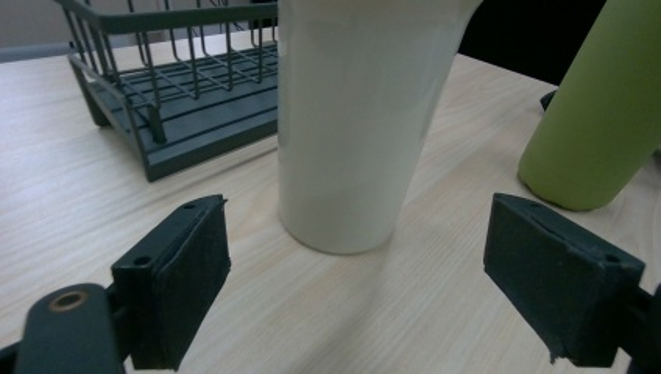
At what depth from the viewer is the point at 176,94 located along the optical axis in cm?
27.0

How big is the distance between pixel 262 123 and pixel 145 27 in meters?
0.112

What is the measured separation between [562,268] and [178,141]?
0.236 meters

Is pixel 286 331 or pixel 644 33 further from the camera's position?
pixel 644 33

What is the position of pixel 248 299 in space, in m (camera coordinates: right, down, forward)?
(-0.041, 0.057, 0.171)

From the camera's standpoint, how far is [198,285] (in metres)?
0.079

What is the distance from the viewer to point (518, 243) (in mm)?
83

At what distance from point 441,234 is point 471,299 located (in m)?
0.049

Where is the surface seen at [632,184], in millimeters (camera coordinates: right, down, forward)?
(269, -2, 299)

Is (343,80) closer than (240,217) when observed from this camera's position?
Yes

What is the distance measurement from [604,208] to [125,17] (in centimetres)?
35.1

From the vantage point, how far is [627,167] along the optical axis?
227 millimetres

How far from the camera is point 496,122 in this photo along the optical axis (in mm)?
370

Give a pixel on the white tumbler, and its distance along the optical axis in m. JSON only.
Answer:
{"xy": [354, 123], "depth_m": 0.145}

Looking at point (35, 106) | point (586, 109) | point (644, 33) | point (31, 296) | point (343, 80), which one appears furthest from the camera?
point (35, 106)

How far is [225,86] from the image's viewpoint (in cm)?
29.2

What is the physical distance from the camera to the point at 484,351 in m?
0.164

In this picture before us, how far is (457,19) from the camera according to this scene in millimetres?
125
